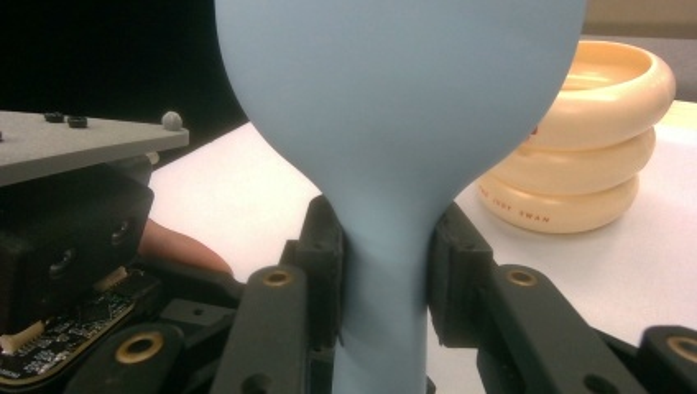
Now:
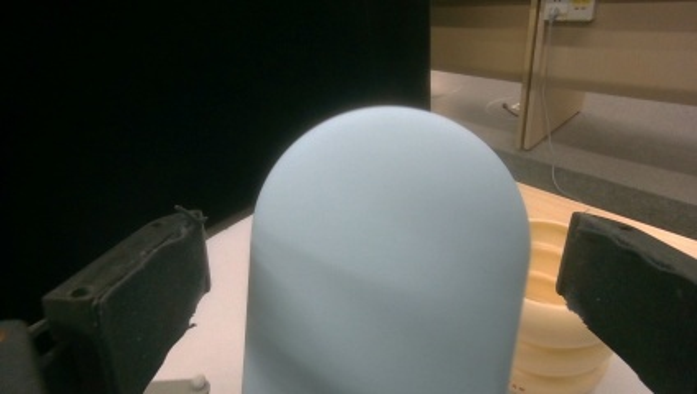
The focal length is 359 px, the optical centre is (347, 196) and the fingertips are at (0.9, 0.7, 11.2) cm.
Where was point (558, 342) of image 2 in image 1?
[591, 138]
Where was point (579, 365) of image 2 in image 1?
[613, 173]
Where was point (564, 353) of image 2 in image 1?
[597, 156]
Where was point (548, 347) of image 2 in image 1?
[575, 150]
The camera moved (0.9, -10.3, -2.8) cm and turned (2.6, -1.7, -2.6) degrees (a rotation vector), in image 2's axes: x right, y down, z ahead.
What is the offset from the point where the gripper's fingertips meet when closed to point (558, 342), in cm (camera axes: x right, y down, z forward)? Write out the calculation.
Same point in image 1: (591, 138)
Lens distortion: small
Without the rotation = (591, 138) rotated by (-2.6, 1.7, 2.6) degrees = (608, 165)
Disparity in y = 165 - 342 = -177 px
Pixels from centre = 165 - 196 = -31 px
Depth = (focal length * move down - pixels from centre * move ahead) / disparity = (359 * (-10.3) - (-31) * (-2.8)) / (-177) = (-3697.7 - 86.8) / (-177) = -3784.5 / (-177) = 21.4 cm
Right of the camera: about 12.7 cm
Down from the camera: about 8.8 cm
From the fingertips = (right, down, depth) - fingertips = (12.7, 8.8, 21.4) - (0.9, 0.7, 11.2) = (11.8, 8.1, 10.2) cm
Is that point where the fingertips would close? no
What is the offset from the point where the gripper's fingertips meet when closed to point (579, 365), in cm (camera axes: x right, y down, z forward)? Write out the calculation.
Same point in image 1: (613, 173)
Lens distortion: small
Without the rotation = (613, 173) rotated by (-2.6, 1.7, 2.6) degrees = (630, 202)
Disparity in y = 202 - 365 = -163 px
Pixels from centre = 202 - 196 = 6 px
Depth = (focal length * move down - pixels from centre * move ahead) / disparity = (359 * (-10.3) - 6 * (-2.8)) / (-163) = (-3697.7 - (-16.8)) / (-163) = -3680.9 / (-163) = 22.6 cm
Right of the camera: about 14.8 cm
Down from the camera: about 10.8 cm
From the fingertips = (right, down, depth) - fingertips = (14.8, 10.8, 22.6) - (0.9, 0.7, 11.2) = (13.9, 10.1, 11.4) cm
Is that point where the fingertips would close? no
